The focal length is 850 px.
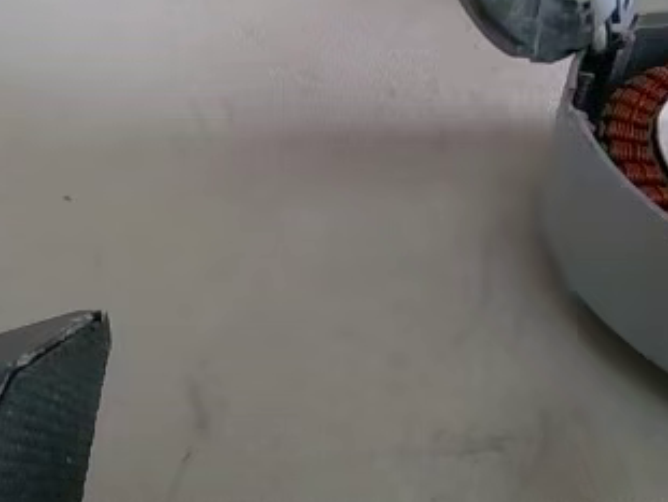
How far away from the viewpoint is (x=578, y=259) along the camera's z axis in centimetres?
14.0

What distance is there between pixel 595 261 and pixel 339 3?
122mm

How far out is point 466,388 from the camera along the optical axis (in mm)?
136

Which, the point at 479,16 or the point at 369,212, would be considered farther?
the point at 369,212

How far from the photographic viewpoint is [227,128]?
0.597 ft

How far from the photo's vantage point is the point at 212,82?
194 mm

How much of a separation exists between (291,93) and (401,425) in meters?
0.092

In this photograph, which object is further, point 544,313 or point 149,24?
point 149,24

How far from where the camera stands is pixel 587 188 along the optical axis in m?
0.137

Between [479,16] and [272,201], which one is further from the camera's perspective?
[272,201]

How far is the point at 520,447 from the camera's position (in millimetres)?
129

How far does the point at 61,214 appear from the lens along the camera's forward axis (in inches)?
6.13

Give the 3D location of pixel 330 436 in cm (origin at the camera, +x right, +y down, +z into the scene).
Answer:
(0.0, 2.8, 12.7)

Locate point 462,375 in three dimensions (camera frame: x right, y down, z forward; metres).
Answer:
(0.021, 0.020, 0.138)

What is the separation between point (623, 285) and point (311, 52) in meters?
0.106

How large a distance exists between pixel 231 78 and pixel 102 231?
59 mm

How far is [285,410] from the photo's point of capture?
0.424 ft

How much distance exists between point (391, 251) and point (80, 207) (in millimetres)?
59

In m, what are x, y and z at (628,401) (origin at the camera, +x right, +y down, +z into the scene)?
(0.048, 0.025, 0.138)

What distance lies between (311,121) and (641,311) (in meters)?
0.085

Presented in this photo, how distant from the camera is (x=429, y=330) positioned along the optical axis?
0.145 m
